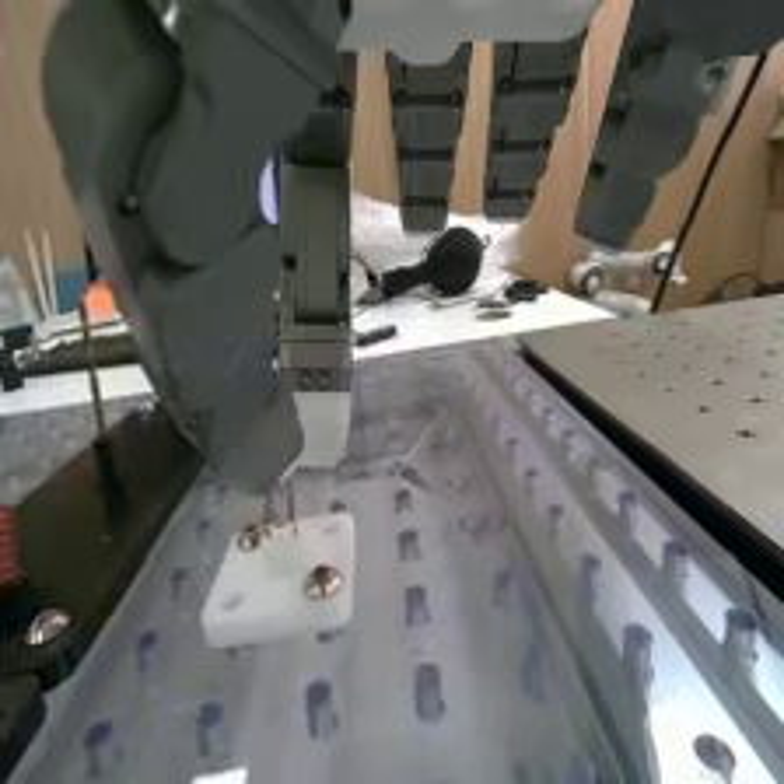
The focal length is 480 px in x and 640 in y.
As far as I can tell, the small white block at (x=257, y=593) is 13.2 cm from the camera.
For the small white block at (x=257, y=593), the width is 4.0 cm.
